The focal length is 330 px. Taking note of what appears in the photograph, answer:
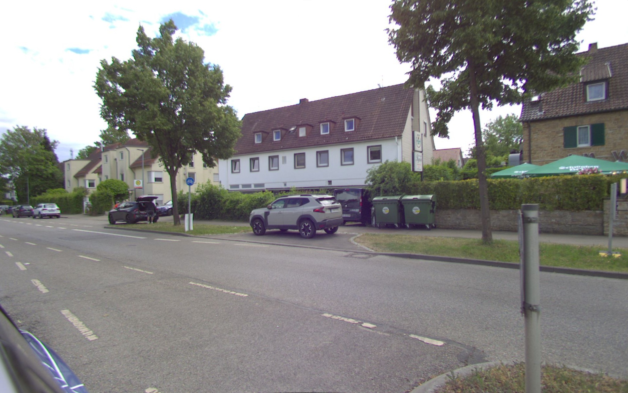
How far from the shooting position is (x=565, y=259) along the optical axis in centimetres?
724

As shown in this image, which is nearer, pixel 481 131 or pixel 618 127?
pixel 481 131

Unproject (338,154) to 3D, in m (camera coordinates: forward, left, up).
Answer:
(28.83, -2.60, 3.54)

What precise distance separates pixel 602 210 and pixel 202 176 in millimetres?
41676

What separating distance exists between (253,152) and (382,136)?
13623 millimetres

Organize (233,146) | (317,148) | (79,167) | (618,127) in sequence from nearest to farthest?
(233,146) → (618,127) → (317,148) → (79,167)

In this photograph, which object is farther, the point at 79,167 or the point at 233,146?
the point at 79,167

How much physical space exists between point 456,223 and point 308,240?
21.3ft

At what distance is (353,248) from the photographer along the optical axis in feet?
33.3

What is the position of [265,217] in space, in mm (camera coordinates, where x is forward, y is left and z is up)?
(13548, 1797, -893)

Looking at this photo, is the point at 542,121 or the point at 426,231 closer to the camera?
the point at 426,231

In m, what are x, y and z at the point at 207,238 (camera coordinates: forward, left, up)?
(13.86, 4.30, -1.79)

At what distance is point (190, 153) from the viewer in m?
18.9

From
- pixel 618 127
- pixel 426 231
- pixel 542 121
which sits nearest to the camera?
pixel 426 231

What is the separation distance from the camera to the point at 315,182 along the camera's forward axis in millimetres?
30074

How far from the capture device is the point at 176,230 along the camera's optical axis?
17.2m

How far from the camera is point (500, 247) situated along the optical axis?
8623 millimetres

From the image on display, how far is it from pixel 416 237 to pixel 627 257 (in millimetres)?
5447

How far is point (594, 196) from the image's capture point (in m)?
10.9

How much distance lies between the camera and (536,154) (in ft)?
75.6

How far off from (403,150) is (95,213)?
1361 inches

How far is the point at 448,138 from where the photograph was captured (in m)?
10.6

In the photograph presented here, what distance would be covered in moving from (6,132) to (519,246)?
80.3m
